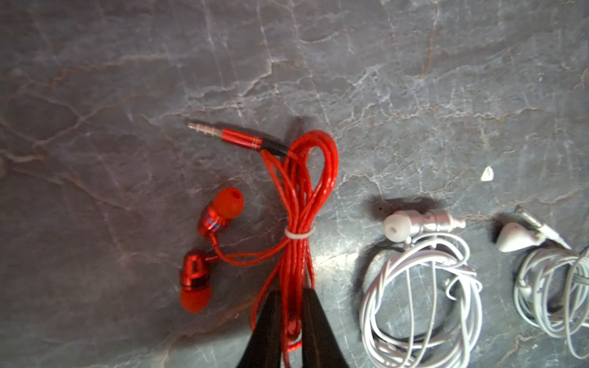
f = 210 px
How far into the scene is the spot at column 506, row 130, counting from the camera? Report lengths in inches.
About 4.6 inches from the camera.
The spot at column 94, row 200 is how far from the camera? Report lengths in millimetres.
The camera is 83 millimetres from the spot at column 94, row 200.
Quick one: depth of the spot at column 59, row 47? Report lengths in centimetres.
Close to 7.5 centimetres.
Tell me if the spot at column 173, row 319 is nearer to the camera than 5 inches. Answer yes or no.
yes
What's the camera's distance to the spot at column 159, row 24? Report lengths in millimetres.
I'd say 80 millimetres.
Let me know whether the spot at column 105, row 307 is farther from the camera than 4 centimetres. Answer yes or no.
yes
